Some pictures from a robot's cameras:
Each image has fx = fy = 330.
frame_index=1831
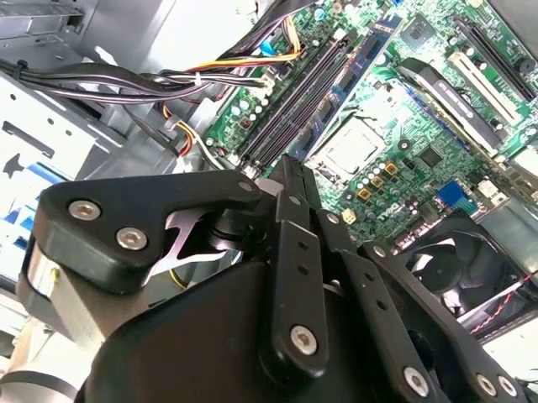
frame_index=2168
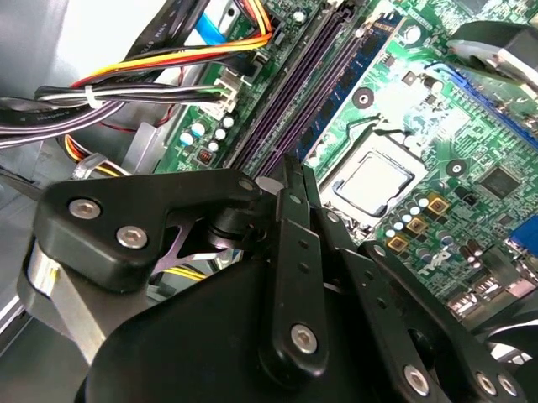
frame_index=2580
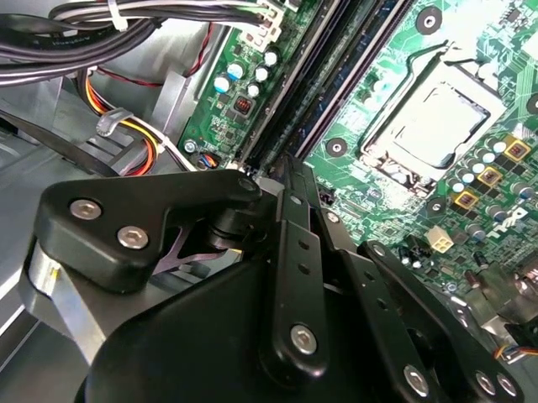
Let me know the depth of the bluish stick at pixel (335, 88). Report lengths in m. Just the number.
0.167
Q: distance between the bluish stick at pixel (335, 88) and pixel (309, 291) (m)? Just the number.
0.121
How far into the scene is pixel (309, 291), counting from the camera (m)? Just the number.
0.076
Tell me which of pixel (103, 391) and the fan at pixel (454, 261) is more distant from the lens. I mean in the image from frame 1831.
fan at pixel (454, 261)
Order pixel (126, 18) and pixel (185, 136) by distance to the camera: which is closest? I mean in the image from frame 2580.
pixel (126, 18)
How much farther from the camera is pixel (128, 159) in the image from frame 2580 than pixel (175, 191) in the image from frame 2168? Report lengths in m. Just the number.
0.070
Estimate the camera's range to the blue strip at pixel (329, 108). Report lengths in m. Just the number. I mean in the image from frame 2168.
0.189
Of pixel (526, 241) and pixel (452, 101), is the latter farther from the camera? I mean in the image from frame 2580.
no
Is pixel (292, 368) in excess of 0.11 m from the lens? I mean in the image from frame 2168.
no
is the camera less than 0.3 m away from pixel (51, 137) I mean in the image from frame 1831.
yes
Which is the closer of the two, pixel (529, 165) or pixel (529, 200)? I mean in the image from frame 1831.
pixel (529, 200)
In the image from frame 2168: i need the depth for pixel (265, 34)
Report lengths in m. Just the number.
0.148
